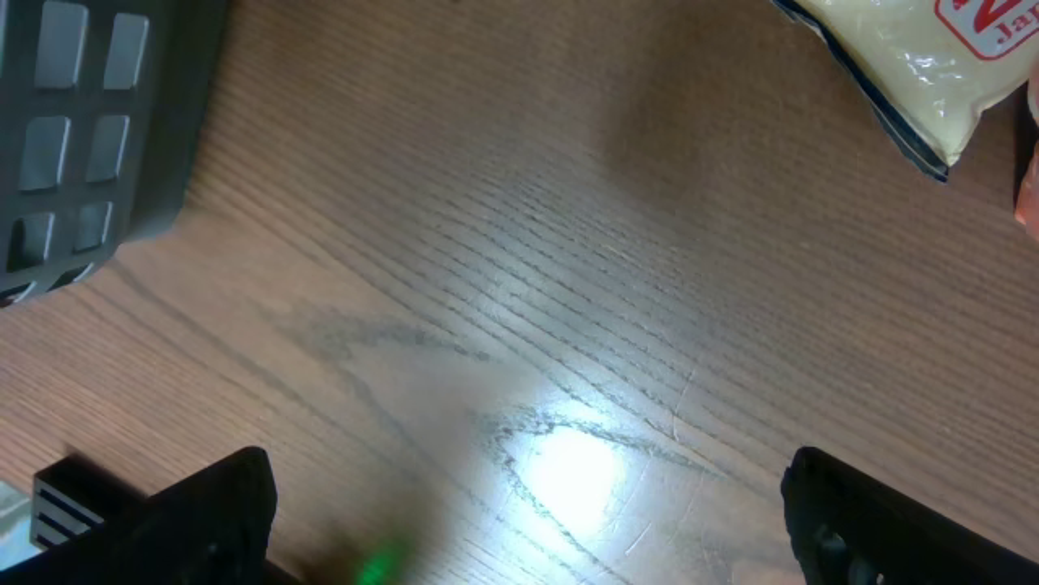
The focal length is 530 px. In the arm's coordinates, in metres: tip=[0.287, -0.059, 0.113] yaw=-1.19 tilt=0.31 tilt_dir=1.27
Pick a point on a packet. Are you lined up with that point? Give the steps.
Packet: at (935, 56)
Spot straight below the gripper: (595, 298)
Offset right in the image ~ 0.087 m
Offset up in the image ~ 0.083 m
Image right, in the arm's axes = (cos(yaw), sin(yaw)) = (cos(-1.19), sin(-1.19)) = (0.372, -0.928)
Image up, in the arm's axes = (-sin(yaw), cos(yaw)) = (0.928, 0.372)
Move = offset right * image right + offset up * image up = 0.087 * (0.372, -0.928) + 0.083 * (0.928, 0.372) = (0.109, -0.050) m
Target = tip + move = (0.287, -0.059) + (0.109, -0.050) = (0.396, -0.109) m
Distance to move = sqrt(0.109**2 + (-0.050)**2) = 0.120 m
Lined up (within 0.02 m)? 0.120 >= 0.02, so no
